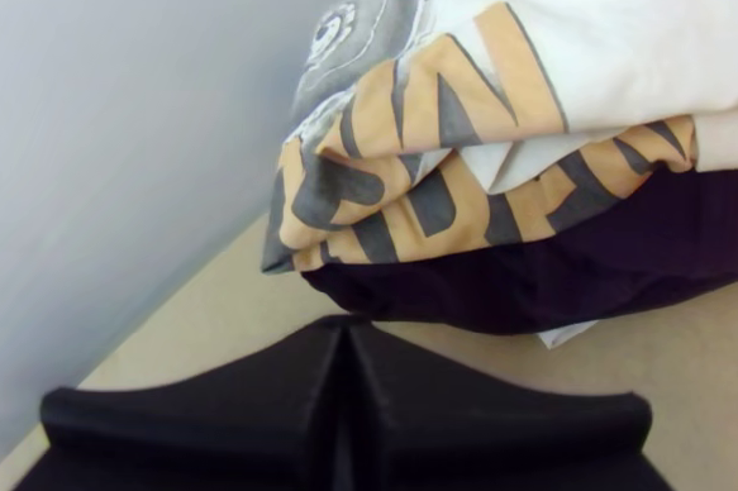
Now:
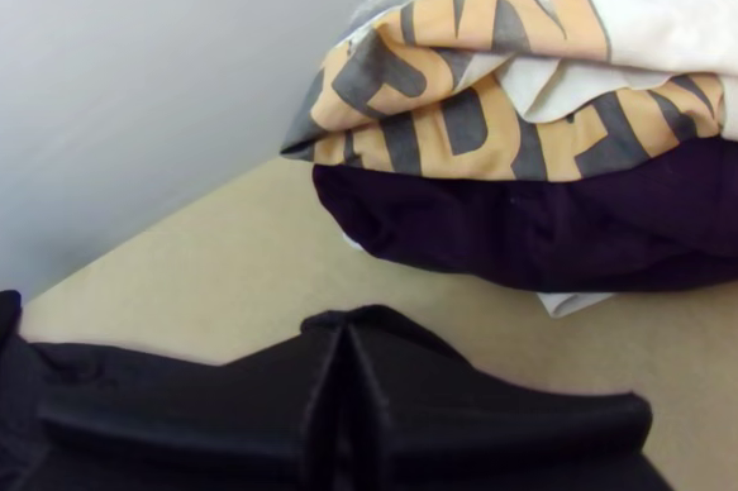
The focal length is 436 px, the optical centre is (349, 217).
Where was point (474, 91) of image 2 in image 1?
[435, 171]
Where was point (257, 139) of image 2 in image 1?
[240, 187]
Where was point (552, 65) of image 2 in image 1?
[508, 144]
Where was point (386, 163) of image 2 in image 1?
[363, 259]
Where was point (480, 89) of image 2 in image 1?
[442, 166]
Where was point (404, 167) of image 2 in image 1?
[381, 259]
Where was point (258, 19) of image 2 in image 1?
[209, 75]
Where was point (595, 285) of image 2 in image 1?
[587, 317]
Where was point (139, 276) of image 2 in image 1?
[167, 357]
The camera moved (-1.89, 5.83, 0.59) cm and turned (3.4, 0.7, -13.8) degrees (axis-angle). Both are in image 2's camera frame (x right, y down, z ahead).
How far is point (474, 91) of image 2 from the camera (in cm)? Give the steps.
Match in image 1: (435, 171)
Lens distortion: too large to triangulate
Depth by eye ≈ 19.6 cm
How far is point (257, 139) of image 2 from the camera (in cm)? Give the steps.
Match in image 1: (240, 187)
Lens distortion: small
With the camera's turn undone = (240, 187) rotated by (-3.4, -0.7, 13.8) degrees = (242, 187)
Parallax in y = 187 - 139 = 48 px
Pixels from centre = 187 - 217 = -30 px
Depth = (focal length · move down - pixels from centre · move ahead) / parallax = (436 · 5.83 - (-30) · 0.59) / 48 = (2541.88 - (-17.7)) / 48 = 2559.58 / 48 = 53.3 cm
